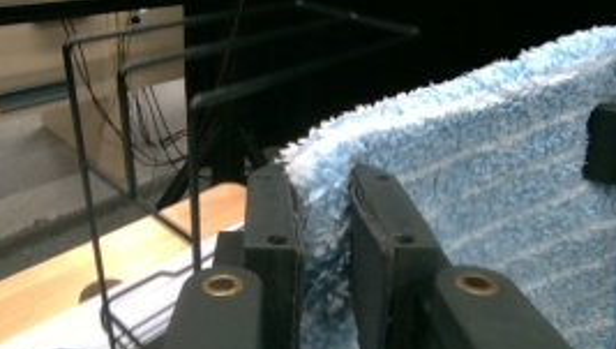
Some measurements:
### What's the distance to point (183, 331) from the camera position in meters?
approx. 0.06 m

### What's the distance to point (38, 100) from the camera position in meters?
approx. 1.38 m

### What's the distance to point (35, 333) from the camera position in meters?
approx. 0.40 m

### What's the distance to point (33, 91) from the camera position in meters?
approx. 1.36 m

### What's the distance to point (8, 72) from the camera position in meters?
approx. 1.28 m

### What's the distance to point (169, 165) from the camera position in meters?
approx. 1.83 m

